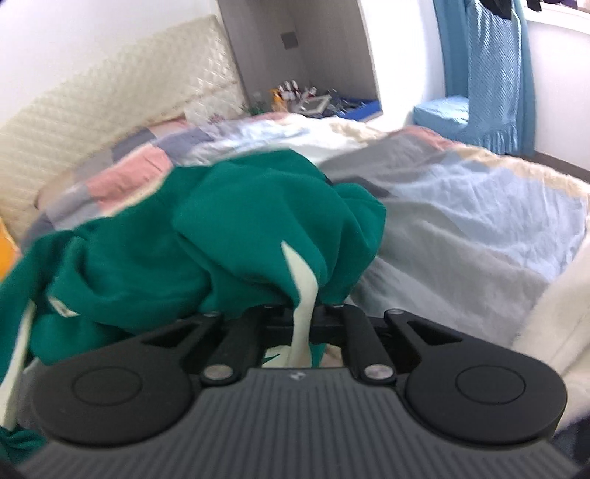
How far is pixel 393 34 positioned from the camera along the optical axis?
3.214 feet

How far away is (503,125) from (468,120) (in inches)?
8.41

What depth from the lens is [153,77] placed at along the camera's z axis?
857 mm

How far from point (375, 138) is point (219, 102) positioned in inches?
33.25

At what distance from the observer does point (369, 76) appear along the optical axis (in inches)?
40.94

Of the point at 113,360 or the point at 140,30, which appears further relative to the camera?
the point at 140,30

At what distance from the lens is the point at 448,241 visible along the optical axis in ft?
0.783

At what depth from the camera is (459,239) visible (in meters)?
0.237

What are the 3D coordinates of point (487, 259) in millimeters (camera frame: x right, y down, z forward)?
(169, 28, 208)

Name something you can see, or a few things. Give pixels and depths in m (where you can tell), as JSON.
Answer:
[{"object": "white fluffy blanket", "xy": [553, 317]}, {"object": "garment", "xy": [221, 236]}, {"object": "blue curtain", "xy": [455, 59], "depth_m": 1.223}, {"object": "quilted cream headboard", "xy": [110, 109], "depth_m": 0.801}]

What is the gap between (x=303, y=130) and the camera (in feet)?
2.114

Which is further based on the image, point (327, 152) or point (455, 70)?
point (455, 70)

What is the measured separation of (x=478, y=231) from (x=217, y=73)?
116.7cm

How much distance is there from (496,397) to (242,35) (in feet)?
4.585

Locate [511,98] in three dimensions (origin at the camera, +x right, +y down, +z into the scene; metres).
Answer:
(0.887, -0.555, 0.809)

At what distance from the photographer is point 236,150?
0.661 meters

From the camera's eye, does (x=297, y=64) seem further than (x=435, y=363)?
Yes

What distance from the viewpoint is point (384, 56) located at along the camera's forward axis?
0.993 meters
